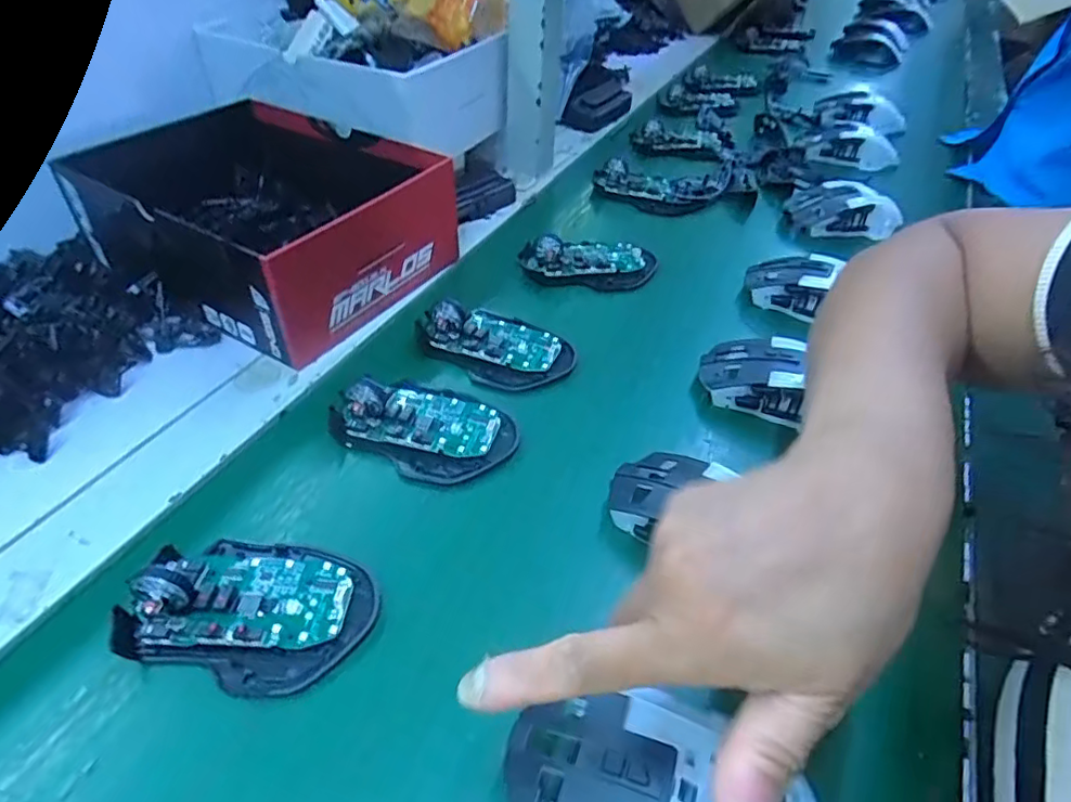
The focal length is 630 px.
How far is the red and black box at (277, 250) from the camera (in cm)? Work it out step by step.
Edge pixels: (51, 163), (440, 273)
True size ≈ 32.5 cm
Size in the image = √((440 − 51)² + (273 − 163)²) = 404 px
Depth = focal length × true size / size in the image = 630 × 32.5 / 404 = 50.7 cm
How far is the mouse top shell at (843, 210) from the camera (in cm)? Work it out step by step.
Edge pixels: (782, 207), (902, 214)
True size ≈ 11.5 cm
Size in the image = √((902 − 782)² + (214 − 207)²) = 120 px
Depth = focal length × true size / size in the image = 630 × 11.5 / 120 = 60.4 cm
